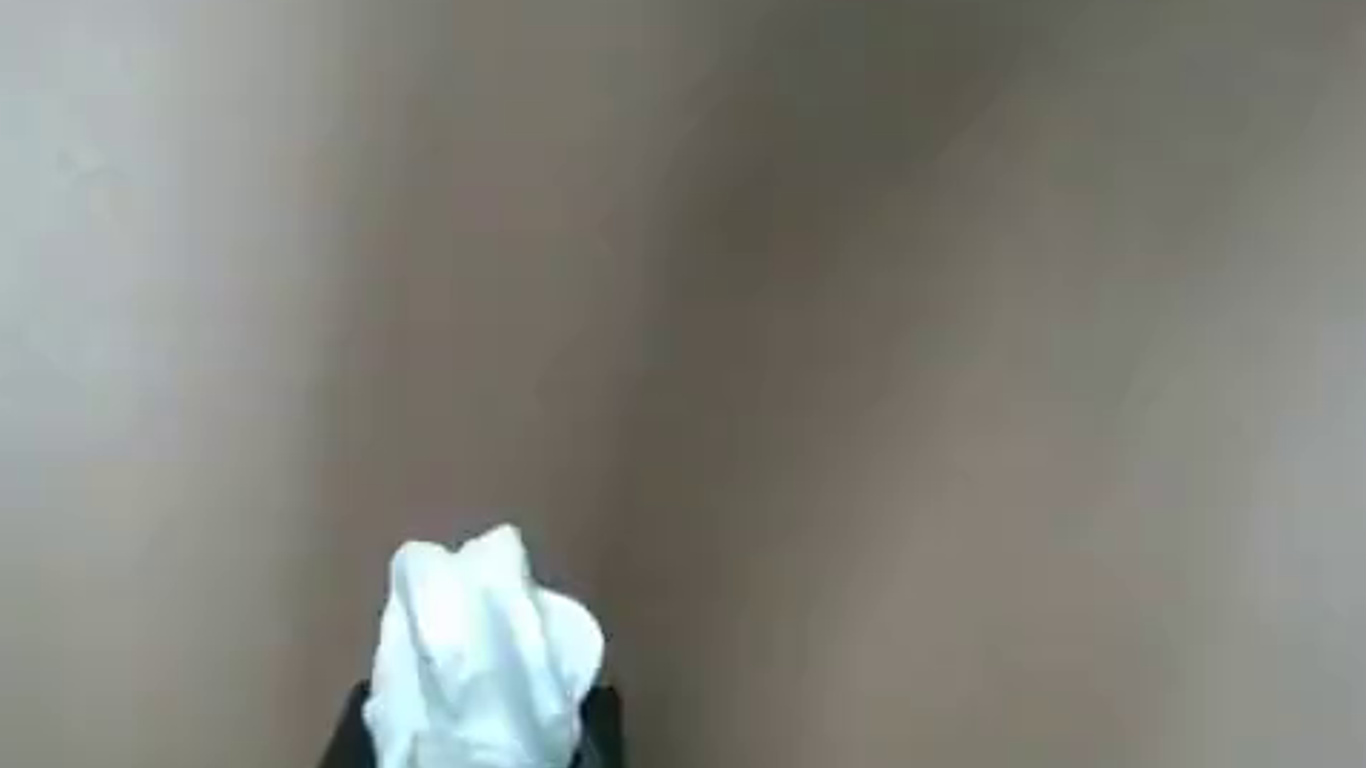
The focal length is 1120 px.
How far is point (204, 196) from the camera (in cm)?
29.1
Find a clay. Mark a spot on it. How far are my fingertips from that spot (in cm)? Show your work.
Where the fingertips would meet: pixel (490, 746), depth ≈ 15.6 cm
Clay: pixel (482, 729), depth ≈ 13.9 cm
Forward = object depth - fingertip depth = 13.9 - 15.6 = -1.7 cm
Right of the fingertips ≈ 0.0 cm
Down from the fingertips ≈ -0.8 cm
Total distance = √(forward² + right² + down²) = √((-1.7)² + 0.0² + (-0.8)²) = 1.9 cm
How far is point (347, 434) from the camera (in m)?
0.313
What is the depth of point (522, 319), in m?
0.307
